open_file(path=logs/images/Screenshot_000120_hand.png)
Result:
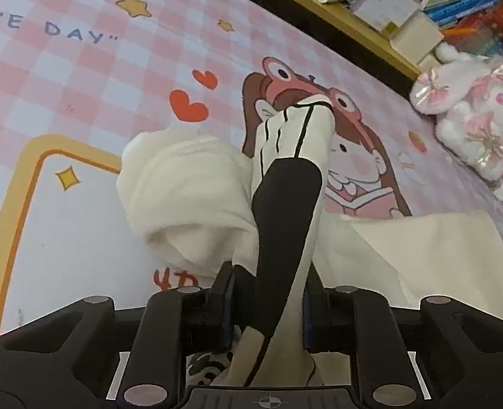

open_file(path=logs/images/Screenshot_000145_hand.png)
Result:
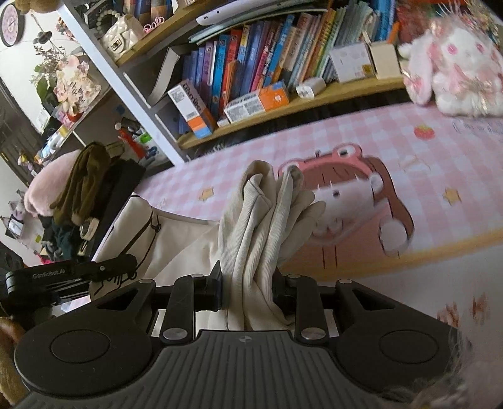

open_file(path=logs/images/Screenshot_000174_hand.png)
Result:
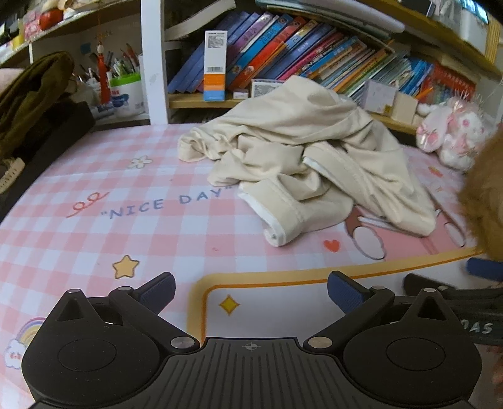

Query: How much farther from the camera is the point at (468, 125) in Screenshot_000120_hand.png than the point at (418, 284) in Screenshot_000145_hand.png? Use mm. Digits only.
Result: 403
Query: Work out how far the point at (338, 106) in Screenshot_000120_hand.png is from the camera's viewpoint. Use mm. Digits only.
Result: 468
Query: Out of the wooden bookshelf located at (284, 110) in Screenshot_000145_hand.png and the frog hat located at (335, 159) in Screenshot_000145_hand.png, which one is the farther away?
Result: wooden bookshelf
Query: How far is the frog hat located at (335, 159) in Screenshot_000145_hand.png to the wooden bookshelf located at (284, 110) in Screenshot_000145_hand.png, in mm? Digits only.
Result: 190
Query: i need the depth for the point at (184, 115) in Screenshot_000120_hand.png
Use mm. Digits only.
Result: 310
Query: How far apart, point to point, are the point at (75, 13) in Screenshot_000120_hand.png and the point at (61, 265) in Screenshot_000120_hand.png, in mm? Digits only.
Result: 220
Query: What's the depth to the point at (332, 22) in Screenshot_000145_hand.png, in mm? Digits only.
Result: 339
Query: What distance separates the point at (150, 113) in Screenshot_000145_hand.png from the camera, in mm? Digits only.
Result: 525
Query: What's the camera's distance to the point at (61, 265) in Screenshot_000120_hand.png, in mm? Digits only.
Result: 192
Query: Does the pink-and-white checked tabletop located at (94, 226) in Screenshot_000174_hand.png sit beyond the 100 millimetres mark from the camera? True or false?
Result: true
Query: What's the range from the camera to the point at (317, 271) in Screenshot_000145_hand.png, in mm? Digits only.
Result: 234
